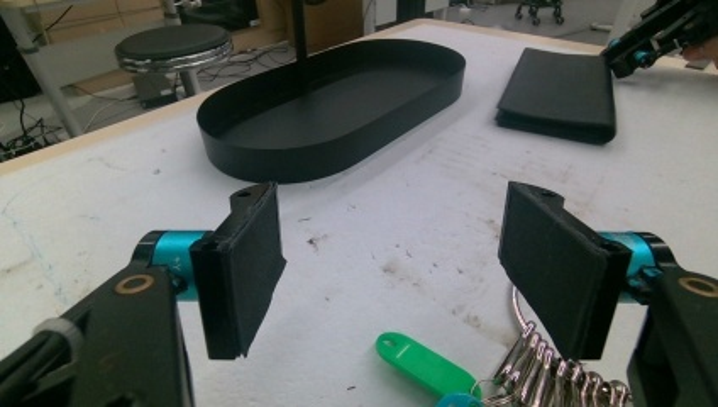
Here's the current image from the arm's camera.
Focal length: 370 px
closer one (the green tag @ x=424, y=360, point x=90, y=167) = green tag @ x=424, y=360
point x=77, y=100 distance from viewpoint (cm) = 201.8
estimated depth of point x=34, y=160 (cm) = 31.4
